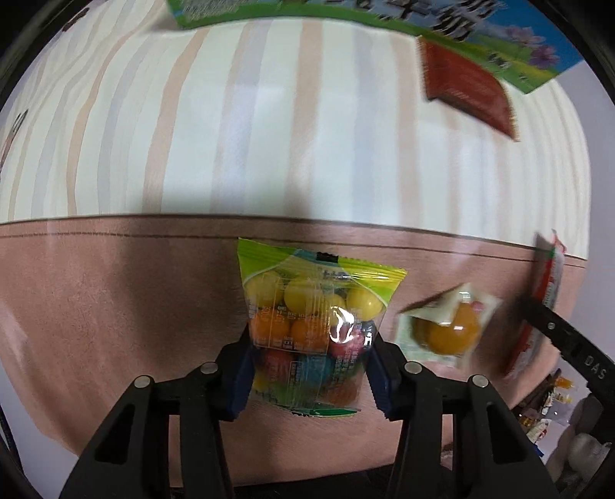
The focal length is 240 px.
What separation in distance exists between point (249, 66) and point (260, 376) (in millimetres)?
179

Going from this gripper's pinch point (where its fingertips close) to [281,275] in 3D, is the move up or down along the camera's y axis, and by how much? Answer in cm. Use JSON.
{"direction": "up", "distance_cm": 3.0}

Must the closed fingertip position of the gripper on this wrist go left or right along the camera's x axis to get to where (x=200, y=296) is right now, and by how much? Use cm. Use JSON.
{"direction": "left", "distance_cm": 6.3}

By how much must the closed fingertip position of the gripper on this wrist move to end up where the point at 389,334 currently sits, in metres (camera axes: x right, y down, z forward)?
(0.051, 0.012, 0.010)

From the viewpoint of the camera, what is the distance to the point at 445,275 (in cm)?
13.8

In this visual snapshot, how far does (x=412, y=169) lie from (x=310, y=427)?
0.193 metres

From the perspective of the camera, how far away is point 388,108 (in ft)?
0.405

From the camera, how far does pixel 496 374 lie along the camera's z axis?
16.0 centimetres

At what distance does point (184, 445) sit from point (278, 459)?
0.536ft

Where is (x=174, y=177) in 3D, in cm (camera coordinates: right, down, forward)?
(-7.9, -4.9, 11.4)

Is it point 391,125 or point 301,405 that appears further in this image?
point 391,125

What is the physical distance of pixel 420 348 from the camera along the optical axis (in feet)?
0.476

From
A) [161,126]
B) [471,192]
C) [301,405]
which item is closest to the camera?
[301,405]

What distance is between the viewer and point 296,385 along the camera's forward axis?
0.282 ft

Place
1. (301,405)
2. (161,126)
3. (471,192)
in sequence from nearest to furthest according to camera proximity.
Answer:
(301,405) → (161,126) → (471,192)

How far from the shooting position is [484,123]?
127 millimetres

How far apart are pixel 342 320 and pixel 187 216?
0.100 m

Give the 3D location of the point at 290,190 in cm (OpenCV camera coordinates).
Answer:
(-1.1, -3.9, 12.3)

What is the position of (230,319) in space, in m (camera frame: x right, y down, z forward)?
(-0.046, 0.034, 0.127)

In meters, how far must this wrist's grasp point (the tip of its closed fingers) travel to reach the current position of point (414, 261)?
0.074

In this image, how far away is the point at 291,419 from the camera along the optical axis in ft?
0.472

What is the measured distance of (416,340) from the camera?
143mm

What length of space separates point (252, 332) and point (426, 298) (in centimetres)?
11.0

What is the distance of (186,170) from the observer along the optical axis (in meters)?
0.114

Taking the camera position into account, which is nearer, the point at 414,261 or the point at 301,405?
the point at 301,405

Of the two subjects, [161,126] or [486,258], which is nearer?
[161,126]

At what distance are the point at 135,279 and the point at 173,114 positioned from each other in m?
0.108
